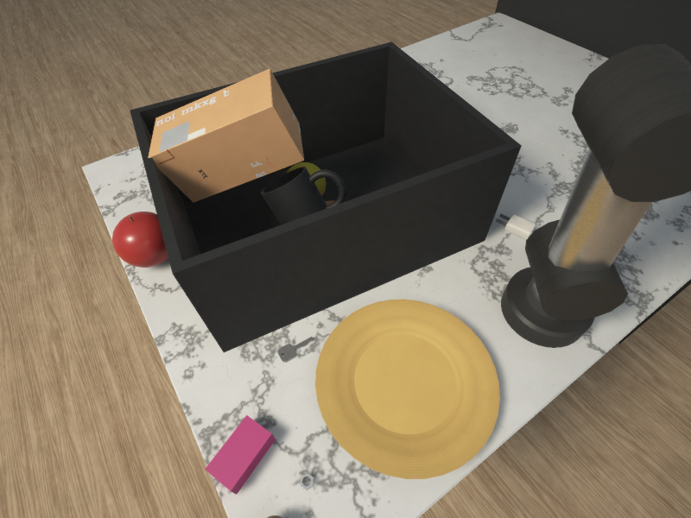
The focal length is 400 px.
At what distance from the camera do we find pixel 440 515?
0.999 metres

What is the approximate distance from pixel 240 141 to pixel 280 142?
0.046 m

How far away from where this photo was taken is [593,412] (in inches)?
44.88

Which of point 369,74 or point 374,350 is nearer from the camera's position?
point 374,350

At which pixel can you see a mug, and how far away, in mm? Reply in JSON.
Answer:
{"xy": [300, 194], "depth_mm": 498}

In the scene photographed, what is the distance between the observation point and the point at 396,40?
2596 mm

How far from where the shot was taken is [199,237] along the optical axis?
1.997 feet

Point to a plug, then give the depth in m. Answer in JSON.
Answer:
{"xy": [517, 225], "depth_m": 0.585}

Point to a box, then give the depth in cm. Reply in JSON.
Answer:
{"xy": [227, 137], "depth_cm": 45.8}

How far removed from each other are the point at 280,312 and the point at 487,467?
2.914 ft

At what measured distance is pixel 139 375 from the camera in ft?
4.100

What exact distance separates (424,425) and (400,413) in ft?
0.093

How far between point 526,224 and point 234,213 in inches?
17.71

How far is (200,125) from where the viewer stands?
1.513 feet

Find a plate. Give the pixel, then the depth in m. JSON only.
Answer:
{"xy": [407, 388], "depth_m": 0.456}

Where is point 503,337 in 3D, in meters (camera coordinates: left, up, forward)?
(-0.197, -0.098, 0.496)

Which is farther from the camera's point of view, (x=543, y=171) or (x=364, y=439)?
(x=543, y=171)

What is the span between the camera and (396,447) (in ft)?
1.355

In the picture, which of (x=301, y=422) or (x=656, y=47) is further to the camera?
(x=301, y=422)

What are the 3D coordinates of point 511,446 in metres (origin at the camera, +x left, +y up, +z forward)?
(-0.458, -0.517, 1.091)

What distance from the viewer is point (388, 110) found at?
0.695m
